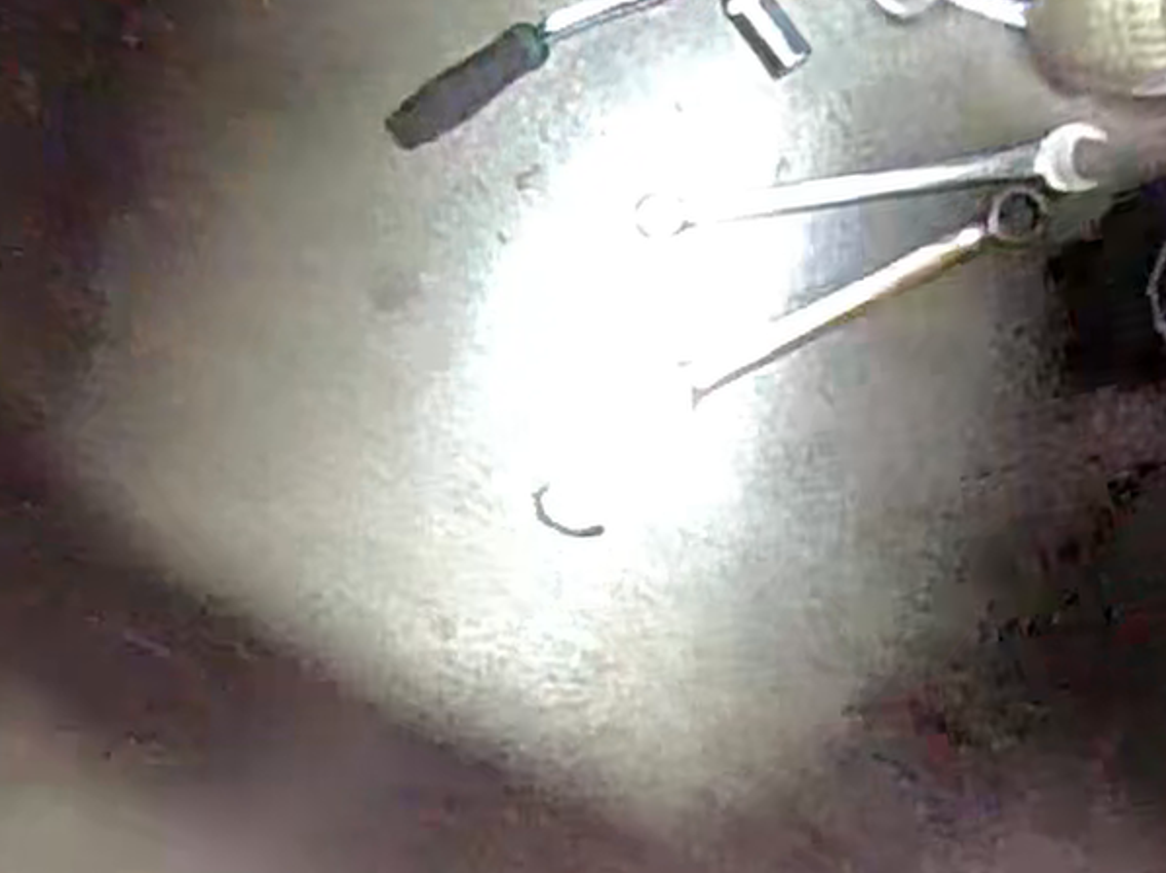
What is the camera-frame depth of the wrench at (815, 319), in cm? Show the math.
Edge pixels: (686, 379), (1052, 195)
True span across the view ≈ 16.1 cm
Span in the image = √((1052 - 686)² + (379 - 195)²) = 410 px
Focal length ≈ 1540 px
Depth = focal length × true span / span in the image = 1540 × 16.1 / 410 = 60.5 cm
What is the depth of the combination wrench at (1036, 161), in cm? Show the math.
Edge pixels: (637, 231), (1107, 149)
True span across the view ≈ 18.8 cm
Span in the image = √((1107 - 637)² + (231 - 149)²) = 477 px
Depth = focal length × true span / span in the image = 1540 × 18.8 / 477 = 60.7 cm
